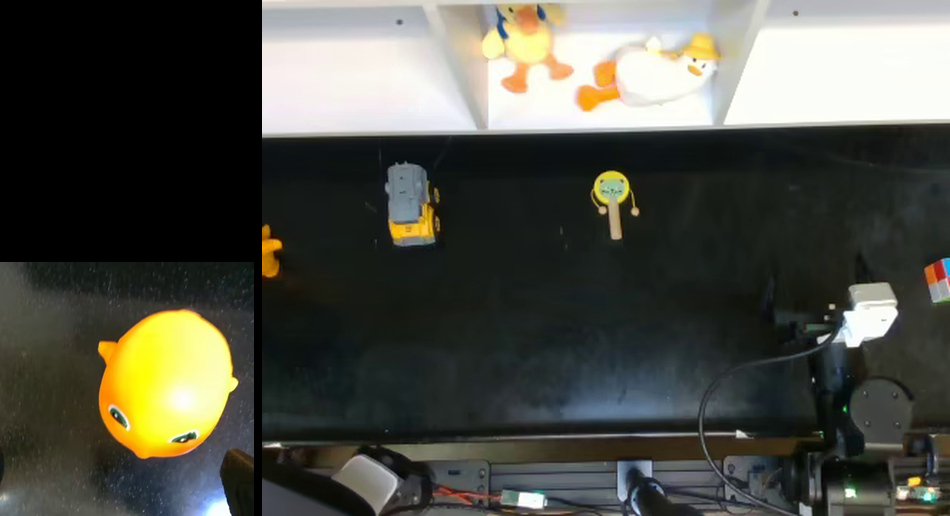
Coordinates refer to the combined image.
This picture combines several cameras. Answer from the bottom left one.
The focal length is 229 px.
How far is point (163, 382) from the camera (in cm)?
8.9
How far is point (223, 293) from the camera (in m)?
0.233
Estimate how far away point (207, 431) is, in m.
0.099
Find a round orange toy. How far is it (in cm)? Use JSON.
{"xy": [166, 392], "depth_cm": 8.9}
